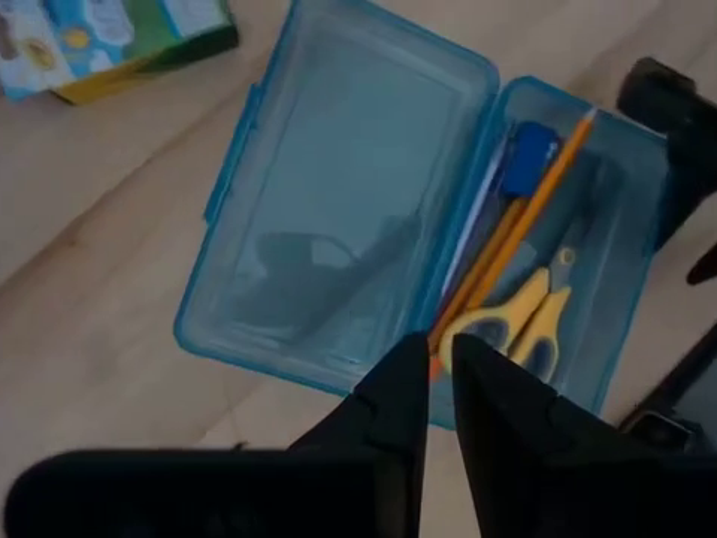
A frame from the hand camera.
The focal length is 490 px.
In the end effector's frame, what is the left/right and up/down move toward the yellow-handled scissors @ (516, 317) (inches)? Right 2.5in, down 3.0in
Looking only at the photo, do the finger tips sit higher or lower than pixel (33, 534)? Higher
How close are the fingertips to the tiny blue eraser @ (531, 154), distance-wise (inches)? Roughly 9.3in
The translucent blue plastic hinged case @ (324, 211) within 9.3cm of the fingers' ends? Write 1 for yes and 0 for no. 0
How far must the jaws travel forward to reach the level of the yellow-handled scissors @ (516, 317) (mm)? Roughly 187mm
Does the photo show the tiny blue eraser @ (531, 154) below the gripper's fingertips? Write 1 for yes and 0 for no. 0
